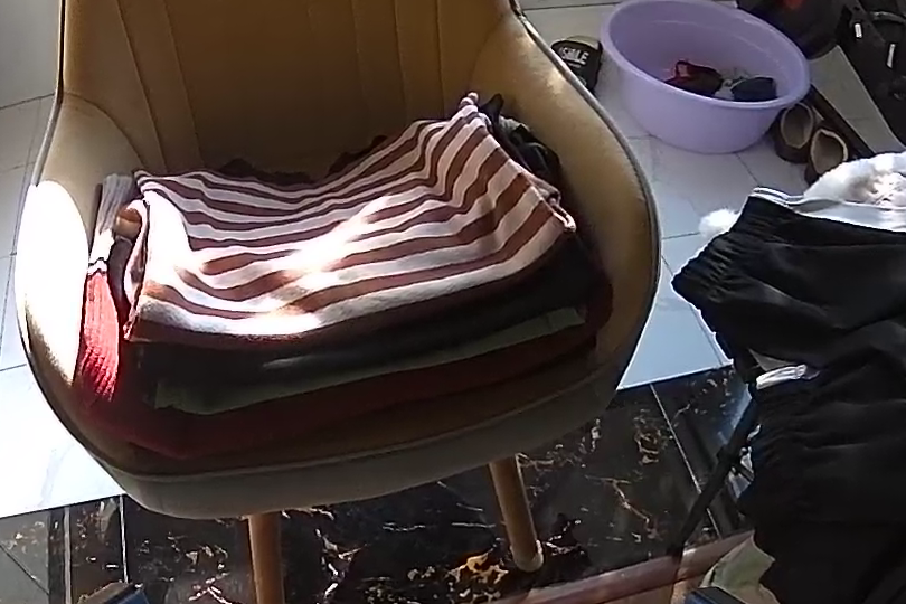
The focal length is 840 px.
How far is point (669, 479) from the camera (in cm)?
118.4
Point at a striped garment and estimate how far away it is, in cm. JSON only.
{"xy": [432, 215], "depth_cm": 72.3}
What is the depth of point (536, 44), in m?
0.793
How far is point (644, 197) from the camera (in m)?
0.673
